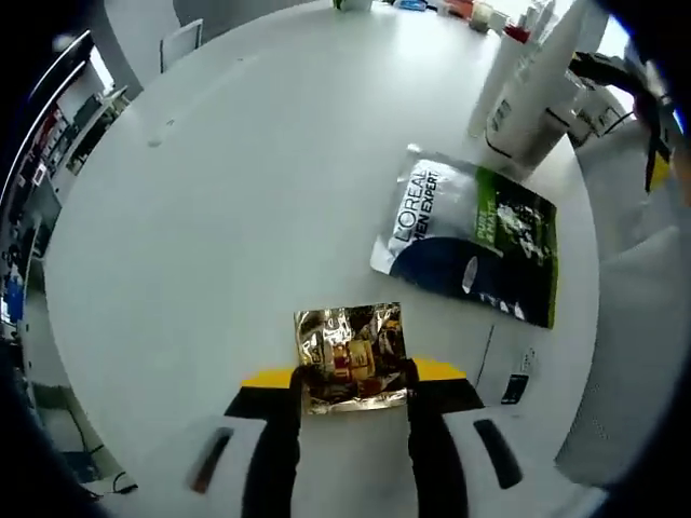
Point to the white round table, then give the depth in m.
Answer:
(217, 237), 0.151 m

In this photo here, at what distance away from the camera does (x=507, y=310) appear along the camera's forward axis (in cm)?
12.6

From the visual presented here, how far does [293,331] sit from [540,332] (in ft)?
0.58

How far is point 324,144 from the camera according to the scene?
17.6 cm

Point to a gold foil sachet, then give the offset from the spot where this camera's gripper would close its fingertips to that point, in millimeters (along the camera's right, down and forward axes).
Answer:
(350, 358), offset (2, 3, -11)

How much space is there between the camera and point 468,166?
164 mm

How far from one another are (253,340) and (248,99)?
271mm

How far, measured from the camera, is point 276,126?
0.617 feet

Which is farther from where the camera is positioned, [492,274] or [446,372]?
[492,274]

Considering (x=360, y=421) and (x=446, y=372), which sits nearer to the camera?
(x=446, y=372)

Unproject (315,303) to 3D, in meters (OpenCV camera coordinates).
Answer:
(-0.021, 0.027, 0.135)

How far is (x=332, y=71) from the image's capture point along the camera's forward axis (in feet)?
0.74

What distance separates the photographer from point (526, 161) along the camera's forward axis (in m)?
0.14

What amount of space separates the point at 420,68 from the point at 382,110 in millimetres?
150

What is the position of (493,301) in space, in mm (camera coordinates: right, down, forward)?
(95, 29, 128)

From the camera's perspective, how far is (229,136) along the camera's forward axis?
18.9 cm

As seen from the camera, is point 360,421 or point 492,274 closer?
point 360,421

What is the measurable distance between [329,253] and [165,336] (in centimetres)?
14.7

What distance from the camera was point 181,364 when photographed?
4.75 inches
